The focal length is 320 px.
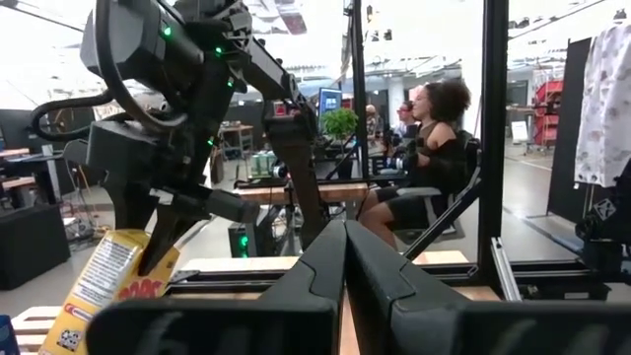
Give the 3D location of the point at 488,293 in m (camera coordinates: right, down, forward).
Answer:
(0.370, 0.245, 0.684)

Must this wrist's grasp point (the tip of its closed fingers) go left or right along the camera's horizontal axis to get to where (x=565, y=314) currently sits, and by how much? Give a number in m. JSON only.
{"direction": "right", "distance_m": 0.018}

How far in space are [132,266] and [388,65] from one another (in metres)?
5.384

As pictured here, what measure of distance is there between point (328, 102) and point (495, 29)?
2.528m

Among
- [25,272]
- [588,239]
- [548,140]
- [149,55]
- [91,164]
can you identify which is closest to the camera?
[149,55]

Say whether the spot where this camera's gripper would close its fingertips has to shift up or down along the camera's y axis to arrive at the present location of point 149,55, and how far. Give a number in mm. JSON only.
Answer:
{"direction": "up", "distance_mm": 106}

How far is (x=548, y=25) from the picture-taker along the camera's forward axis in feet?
14.655

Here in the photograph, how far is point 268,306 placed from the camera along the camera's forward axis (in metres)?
0.035

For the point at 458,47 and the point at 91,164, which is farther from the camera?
the point at 458,47

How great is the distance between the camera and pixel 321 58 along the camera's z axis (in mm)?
5145

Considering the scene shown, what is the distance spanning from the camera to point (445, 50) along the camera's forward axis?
4.916 metres

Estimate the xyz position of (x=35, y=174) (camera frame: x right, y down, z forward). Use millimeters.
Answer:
(-3038, -66, 3395)

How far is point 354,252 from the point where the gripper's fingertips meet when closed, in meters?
0.026

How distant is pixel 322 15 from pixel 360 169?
3.931 meters

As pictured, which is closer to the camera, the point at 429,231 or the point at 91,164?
the point at 91,164

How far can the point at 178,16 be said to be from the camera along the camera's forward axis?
0.923ft

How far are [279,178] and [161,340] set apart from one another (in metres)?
1.964

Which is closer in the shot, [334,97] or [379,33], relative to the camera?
[334,97]

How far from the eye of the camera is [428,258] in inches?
33.22

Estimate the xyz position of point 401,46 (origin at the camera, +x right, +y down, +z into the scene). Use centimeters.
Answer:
(133.0, -210.6, 502.1)

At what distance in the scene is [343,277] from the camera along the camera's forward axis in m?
0.069

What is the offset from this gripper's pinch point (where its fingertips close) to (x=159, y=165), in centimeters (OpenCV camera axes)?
(-13.6, -3.1, 14.4)

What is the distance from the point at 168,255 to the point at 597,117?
12.019 ft

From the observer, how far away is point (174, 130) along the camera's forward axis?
26.6 centimetres

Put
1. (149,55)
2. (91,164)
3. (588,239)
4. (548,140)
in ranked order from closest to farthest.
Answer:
(149,55)
(91,164)
(588,239)
(548,140)

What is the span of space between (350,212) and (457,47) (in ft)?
14.002

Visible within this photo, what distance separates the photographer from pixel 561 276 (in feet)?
2.278
